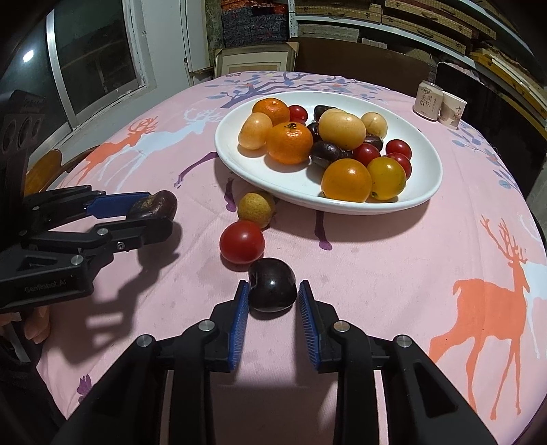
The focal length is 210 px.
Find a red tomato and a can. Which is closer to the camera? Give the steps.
Red tomato: at (242, 240), depth ≈ 13.1 cm
Can: at (428, 102), depth ≈ 31.1 cm
Depths: 13.1 < 31.1
Answer: red tomato
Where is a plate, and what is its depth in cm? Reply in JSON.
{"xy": [297, 184], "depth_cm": 18.5}
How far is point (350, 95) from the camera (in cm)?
38.2
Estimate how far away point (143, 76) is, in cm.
88.6
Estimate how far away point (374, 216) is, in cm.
16.9
